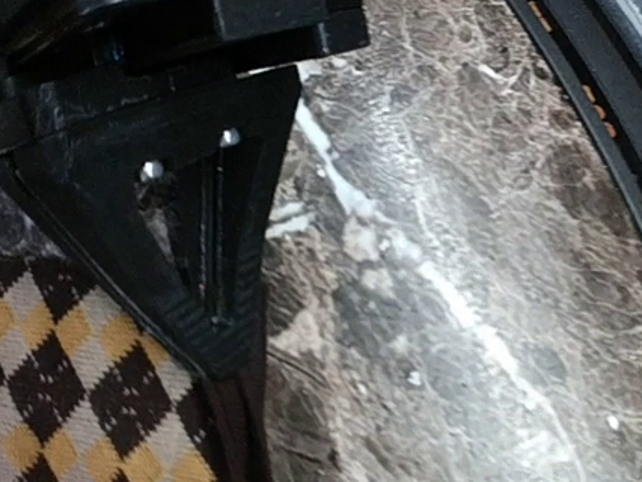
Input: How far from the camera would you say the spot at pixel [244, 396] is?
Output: About 5.5 inches
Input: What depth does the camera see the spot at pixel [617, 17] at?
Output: About 7.5 inches
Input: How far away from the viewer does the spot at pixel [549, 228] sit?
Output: About 6.4 inches
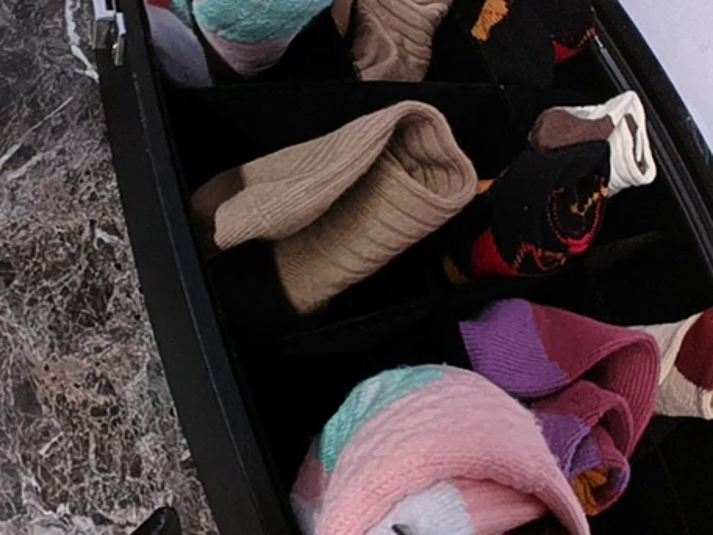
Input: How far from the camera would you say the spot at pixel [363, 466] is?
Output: About 3.7 inches
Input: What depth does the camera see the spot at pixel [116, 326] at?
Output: About 7.0 inches
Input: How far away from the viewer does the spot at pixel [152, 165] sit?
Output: About 5.0 inches
